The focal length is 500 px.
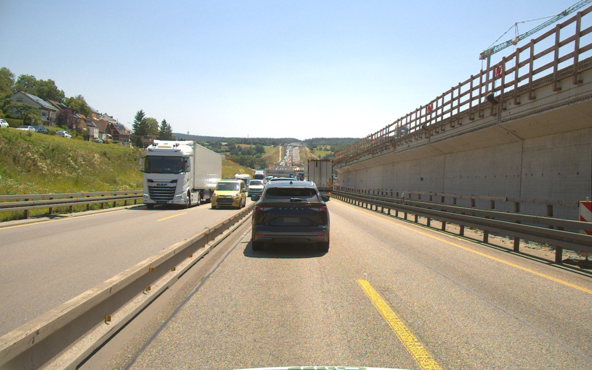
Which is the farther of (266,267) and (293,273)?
(266,267)

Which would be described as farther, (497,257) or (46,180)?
(46,180)

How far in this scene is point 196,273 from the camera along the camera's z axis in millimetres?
8544

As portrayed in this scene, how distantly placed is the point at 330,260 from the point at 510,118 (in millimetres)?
12232

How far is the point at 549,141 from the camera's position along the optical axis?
18081 millimetres

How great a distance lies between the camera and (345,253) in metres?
11.2

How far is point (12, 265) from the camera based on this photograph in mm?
8920

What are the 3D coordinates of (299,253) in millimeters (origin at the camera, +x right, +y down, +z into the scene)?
(-33, 1505, 11047)

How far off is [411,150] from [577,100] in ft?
66.0

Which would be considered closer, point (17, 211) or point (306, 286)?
point (306, 286)

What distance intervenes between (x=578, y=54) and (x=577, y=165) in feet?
12.2

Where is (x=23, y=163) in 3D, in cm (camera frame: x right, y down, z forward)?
(-2332, -150, 4187)

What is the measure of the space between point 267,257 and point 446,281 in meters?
3.82

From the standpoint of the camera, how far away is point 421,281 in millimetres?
8008

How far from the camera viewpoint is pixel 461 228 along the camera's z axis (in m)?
16.8

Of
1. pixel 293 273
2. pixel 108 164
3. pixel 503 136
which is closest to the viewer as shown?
pixel 293 273

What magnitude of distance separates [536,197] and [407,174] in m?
20.5

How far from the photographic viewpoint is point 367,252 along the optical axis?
11476mm

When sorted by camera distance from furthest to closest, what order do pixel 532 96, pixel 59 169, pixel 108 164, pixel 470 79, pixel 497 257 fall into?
1. pixel 108 164
2. pixel 59 169
3. pixel 470 79
4. pixel 532 96
5. pixel 497 257

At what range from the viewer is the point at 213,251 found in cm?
1132

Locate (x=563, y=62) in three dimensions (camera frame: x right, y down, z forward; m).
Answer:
(8.26, -3.59, 15.68)

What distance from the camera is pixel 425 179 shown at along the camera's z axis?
34286mm

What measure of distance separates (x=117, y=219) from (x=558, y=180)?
16758 mm
